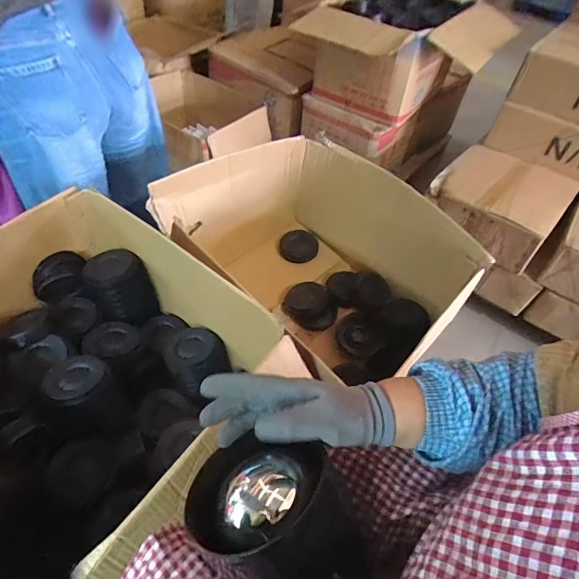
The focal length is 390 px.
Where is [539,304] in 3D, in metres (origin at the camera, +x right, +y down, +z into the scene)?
(0.962, 0.057, 1.492)

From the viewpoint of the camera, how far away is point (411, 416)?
0.369m

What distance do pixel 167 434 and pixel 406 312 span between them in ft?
2.353

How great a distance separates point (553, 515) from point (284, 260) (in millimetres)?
1096

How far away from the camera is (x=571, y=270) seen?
138.4 centimetres

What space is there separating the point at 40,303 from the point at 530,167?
1.932 metres

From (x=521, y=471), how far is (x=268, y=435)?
0.598 feet

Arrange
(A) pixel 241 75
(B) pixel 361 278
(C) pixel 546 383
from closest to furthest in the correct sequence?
(C) pixel 546 383, (B) pixel 361 278, (A) pixel 241 75

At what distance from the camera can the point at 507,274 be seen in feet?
4.762

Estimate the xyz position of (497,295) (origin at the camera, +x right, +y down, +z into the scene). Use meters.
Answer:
(0.819, 0.024, 1.529)

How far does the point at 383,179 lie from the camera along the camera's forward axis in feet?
3.538

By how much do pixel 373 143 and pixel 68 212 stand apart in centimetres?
152.7

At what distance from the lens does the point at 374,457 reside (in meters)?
0.419

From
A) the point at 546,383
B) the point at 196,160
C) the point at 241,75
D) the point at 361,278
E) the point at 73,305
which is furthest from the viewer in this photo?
the point at 241,75

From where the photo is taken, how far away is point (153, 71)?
2.153 meters

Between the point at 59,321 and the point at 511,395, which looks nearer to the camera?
the point at 511,395

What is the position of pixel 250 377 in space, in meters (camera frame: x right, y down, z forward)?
(-0.035, 0.080, 0.352)

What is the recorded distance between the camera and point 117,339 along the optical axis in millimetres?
869

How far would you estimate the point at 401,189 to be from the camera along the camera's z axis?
1128 mm

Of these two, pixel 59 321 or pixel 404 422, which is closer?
pixel 404 422

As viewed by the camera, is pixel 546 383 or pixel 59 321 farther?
pixel 59 321

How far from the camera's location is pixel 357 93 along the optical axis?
1722 mm

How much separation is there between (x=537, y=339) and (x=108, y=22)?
1.806 metres
